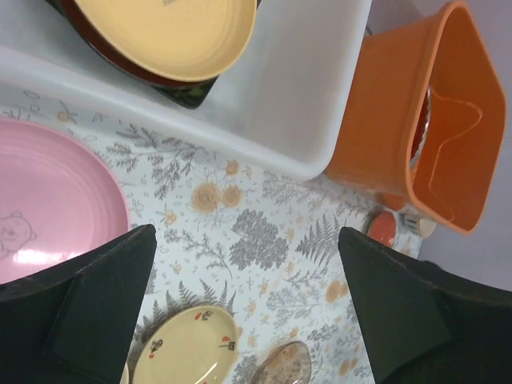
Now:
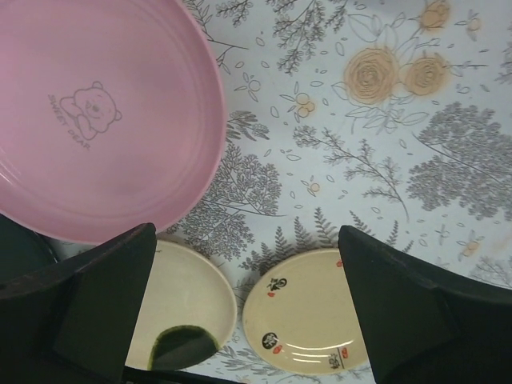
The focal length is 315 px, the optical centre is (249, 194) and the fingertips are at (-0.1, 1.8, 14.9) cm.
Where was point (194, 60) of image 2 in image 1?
[103, 194]
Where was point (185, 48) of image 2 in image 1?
[96, 186]
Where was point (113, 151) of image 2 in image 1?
[23, 266]
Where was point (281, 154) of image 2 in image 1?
[156, 249]
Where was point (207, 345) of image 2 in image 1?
out of view
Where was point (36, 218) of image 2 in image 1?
out of view
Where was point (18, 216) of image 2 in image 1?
out of view
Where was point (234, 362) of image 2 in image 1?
out of view
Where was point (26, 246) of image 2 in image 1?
out of view
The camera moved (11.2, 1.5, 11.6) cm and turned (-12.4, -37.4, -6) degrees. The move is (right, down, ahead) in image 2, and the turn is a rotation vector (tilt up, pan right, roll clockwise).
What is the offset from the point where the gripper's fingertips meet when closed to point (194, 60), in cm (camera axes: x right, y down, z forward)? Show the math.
Same point in image 1: (103, 194)
Lens distortion: small
Corrected for the turn = (103, 194) rotated by (12.4, 37.4, 6) degrees = (323, 121)
Disparity in x = 323 - 194 = 129 px
Pixels from centre = 323 - 249 = 74 px
Depth = (focal length * move right - pixels from centre * move ahead) / disparity = (315 * 11.2 - 74 * 11.6) / 129 = (3528 - 858.4) / 129 = 2669.6 / 129 = 20.7 cm
Right of the camera = (x - centre x) * depth / focal length = (194 - 249) * 20.7 / 315 = -3.6 cm
Down from the camera = (y - centre y) * depth / focal length = (60 - 194) * 20.7 / 315 = -8.8 cm
Offset = (right, down, depth) - fingertips = (-3.6, -8.8, 20.7) - (-0.1, 1.8, 14.9) = (-3.5, -10.6, 5.8) cm
If I closed now, would that point be between the fingertips? no
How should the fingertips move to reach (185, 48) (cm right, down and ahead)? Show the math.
Same point in image 1: (96, 186)
Lens distortion: small
Corrected for the turn = (96, 186) rotated by (12.4, 37.4, 6) degrees = (318, 113)
Disparity in x = 318 - 185 = 133 px
Pixels from centre = 318 - 249 = 69 px
Depth = (focal length * move right - pixels from centre * move ahead) / disparity = (315 * 11.2 - 69 * 11.6) / 133 = (3528 - 800.4) / 133 = 2727.6 / 133 = 20.5 cm
Right of the camera = (x - centre x) * depth / focal length = (185 - 249) * 20.5 / 315 = -4.2 cm
Down from the camera = (y - centre y) * depth / focal length = (48 - 194) * 20.5 / 315 = -9.5 cm
Offset = (right, down, depth) - fingertips = (-4.2, -9.5, 20.5) - (-0.1, 1.8, 14.9) = (-4.1, -11.3, 5.6) cm
If I closed now, would that point be between the fingertips? no
